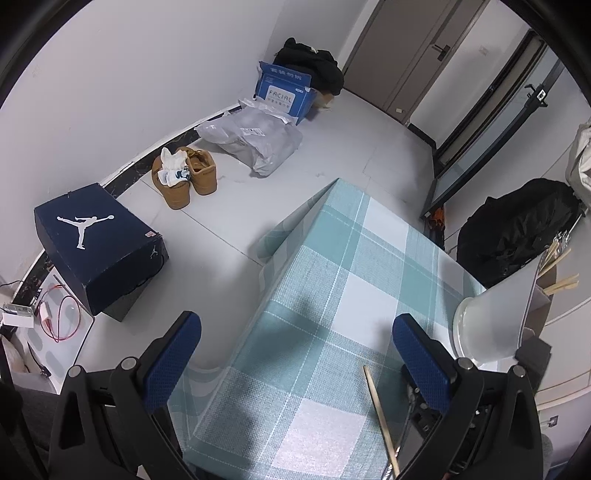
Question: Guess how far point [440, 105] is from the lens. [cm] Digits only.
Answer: 156.6

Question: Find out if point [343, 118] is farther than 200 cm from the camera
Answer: no

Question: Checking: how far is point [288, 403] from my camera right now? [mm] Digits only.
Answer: 164

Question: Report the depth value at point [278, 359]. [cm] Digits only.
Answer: 18.1

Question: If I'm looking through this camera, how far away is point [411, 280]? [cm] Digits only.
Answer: 27.6

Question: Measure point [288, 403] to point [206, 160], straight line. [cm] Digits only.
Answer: 77.7

